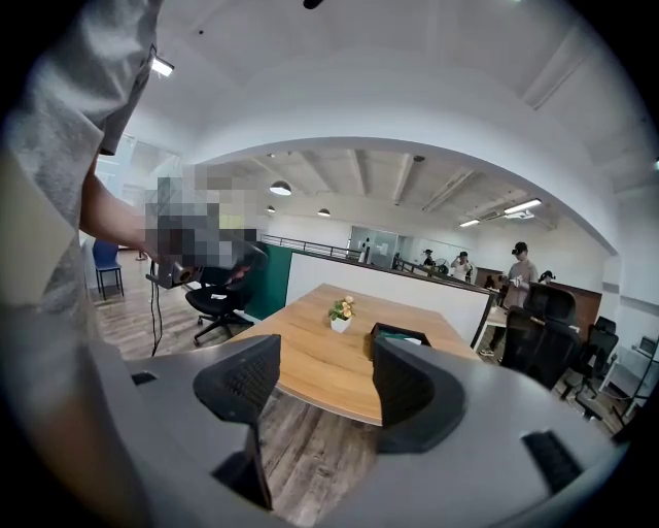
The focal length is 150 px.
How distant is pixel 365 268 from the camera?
4.134ft

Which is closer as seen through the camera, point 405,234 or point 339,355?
point 339,355

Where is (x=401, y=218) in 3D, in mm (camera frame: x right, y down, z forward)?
(2872, -1783, 5908)

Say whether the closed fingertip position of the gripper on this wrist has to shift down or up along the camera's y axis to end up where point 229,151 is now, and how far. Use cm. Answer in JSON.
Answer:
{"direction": "up", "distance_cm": 159.8}

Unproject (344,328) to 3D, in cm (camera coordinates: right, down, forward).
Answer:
(5.8, 28.5, 63.1)

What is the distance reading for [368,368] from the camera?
438 mm

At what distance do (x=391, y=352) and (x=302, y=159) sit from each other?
16.794ft

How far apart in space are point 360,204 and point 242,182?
15.732ft

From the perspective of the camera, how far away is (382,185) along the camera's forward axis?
5184 millimetres

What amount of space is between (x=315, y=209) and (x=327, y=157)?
264.3 centimetres

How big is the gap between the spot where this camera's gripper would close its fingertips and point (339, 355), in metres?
0.47

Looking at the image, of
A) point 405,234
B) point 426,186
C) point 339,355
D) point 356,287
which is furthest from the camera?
point 405,234

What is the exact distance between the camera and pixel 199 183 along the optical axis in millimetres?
3876

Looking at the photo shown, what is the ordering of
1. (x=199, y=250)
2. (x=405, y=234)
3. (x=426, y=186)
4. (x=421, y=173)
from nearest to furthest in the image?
(x=199, y=250)
(x=421, y=173)
(x=426, y=186)
(x=405, y=234)

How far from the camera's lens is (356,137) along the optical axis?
1225mm

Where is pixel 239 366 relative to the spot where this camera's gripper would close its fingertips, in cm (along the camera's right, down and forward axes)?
(-3.0, -1.1, -5.6)

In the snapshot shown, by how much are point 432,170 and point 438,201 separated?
166.1 cm

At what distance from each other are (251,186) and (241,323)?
5.70 m

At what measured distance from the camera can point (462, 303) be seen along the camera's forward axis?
103.7cm

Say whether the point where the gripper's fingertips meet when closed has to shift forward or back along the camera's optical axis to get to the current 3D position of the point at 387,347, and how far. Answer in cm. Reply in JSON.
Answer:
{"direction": "back", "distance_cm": 3.0}

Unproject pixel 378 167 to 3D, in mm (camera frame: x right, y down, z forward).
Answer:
(1428, -2825, 4136)

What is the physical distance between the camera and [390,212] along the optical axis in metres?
5.98

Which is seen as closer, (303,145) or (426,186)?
(303,145)

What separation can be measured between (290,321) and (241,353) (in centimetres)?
64.0

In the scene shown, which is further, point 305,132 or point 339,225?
point 339,225

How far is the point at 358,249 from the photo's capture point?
254.33 inches

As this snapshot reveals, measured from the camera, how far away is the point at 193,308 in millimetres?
1611
